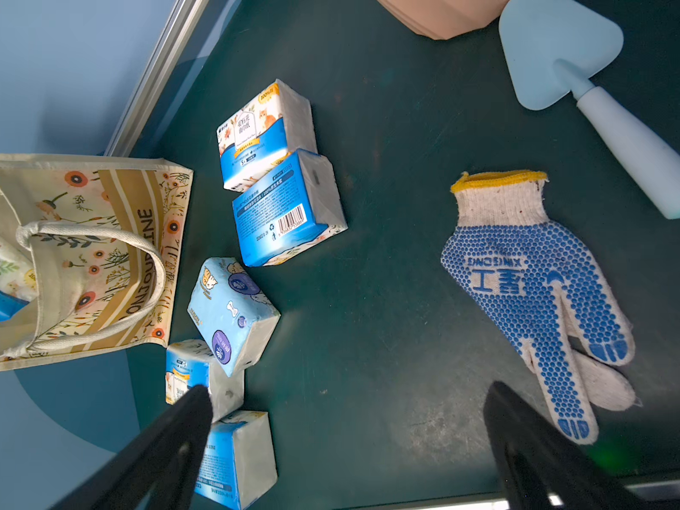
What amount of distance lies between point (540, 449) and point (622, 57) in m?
0.291

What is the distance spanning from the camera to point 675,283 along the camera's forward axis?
20.3cm

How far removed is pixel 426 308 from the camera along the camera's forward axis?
1.001 ft

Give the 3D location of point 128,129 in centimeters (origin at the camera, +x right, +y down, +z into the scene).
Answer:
(-43.4, -24.2, 57.9)

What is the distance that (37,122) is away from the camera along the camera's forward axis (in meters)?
0.535

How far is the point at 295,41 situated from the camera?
0.403 m

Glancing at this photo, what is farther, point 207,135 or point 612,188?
point 207,135

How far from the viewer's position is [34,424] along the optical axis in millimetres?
643

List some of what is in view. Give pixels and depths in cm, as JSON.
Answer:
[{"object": "glove", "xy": [538, 299], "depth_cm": 23.5}]

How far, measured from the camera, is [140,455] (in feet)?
0.251

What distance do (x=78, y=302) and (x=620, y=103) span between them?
662 millimetres

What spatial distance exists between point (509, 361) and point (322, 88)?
365mm

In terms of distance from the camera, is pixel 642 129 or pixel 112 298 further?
pixel 112 298

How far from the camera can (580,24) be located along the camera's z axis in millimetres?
219

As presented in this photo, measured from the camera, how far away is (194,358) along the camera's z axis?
449 mm

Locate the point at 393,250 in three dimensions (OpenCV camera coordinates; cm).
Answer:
(6.1, -0.6, 32.5)

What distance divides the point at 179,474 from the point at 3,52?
68.5 centimetres

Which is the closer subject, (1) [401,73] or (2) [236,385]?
(1) [401,73]
